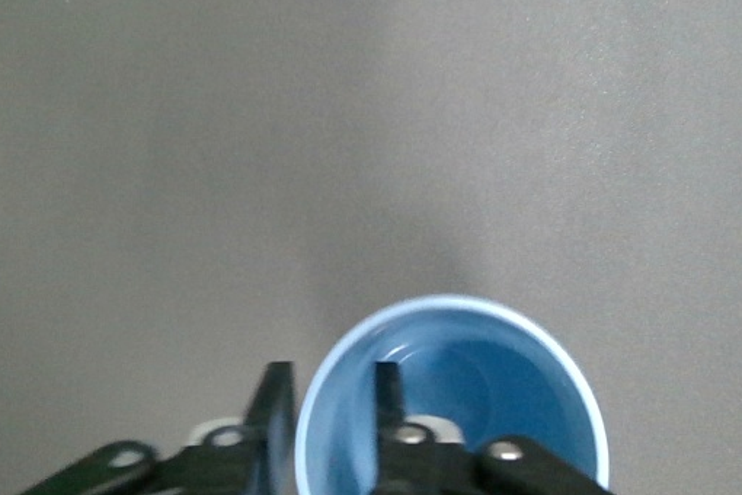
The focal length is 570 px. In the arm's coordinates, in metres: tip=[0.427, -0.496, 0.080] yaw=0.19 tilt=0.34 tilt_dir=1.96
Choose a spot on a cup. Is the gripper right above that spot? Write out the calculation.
Cup: pixel (479, 367)
Where the gripper would land: (339, 416)
Offset right in the picture ≈ 0.048 m
Offset up in the picture ≈ 0.012 m
Picture right, in the arm's axes = (cos(yaw), sin(yaw)) = (cos(0.19), sin(0.19)) = (0.982, 0.189)
Picture up, in the arm's axes = (-sin(yaw), cos(yaw)) = (-0.189, 0.982)
Move = offset right × picture right + offset up × picture up = 0.048 × (0.982, 0.189) + 0.012 × (-0.189, 0.982) = (0.045, 0.021) m
Goal = tip + move = (0.427, -0.496) + (0.045, 0.021) = (0.472, -0.475) m
Distance to move = √(0.045² + 0.021²) = 0.050 m
Lined up (within 0.02 m)? 0.050 ≥ 0.02, so no
